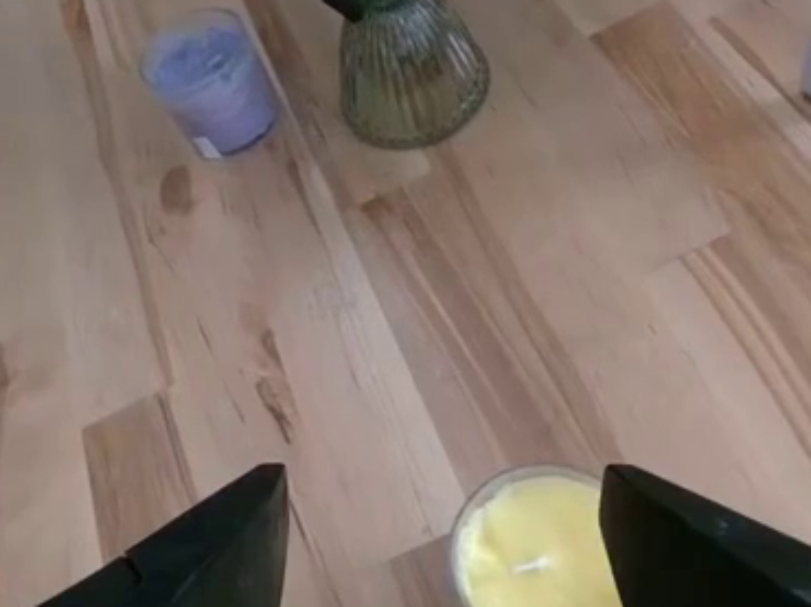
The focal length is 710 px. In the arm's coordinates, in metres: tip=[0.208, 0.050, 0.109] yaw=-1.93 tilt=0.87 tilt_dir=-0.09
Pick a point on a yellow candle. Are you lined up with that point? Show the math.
Yellow candle: at (531, 564)
Where the gripper would land, going straight down: (536, 590)
Gap right in the image ~ -0.001 m
Gap up in the image ~ 0.007 m
Image right, in the arm's axes = (cos(yaw), sin(yaw)) = (cos(-1.93), sin(-1.93)) = (-0.352, -0.936)
Image up, in the arm's axes = (-sin(yaw), cos(yaw)) = (0.936, -0.352)
Move = gap right * image right + gap up * image up = -0.001 * (-0.352, -0.936) + 0.007 * (0.936, -0.352) = (0.007, -0.002) m
New position = tip + move = (0.208, 0.050) + (0.007, -0.002) = (0.215, 0.048) m
Distance to move = sqrt(0.007**2 + (-0.002)**2) = 0.007 m
Lined up (within 0.02 m)? 0.007 < 0.02, so yes
